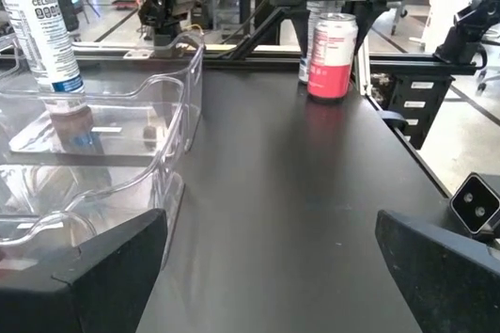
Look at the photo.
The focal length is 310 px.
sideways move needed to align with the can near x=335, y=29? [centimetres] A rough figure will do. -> 12 cm right.
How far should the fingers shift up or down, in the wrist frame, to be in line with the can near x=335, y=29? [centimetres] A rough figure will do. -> 10 cm up.
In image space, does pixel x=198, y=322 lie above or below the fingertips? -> Below.
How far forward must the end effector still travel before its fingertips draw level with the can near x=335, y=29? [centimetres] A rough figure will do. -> 39 cm.
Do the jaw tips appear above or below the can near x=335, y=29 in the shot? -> Below.
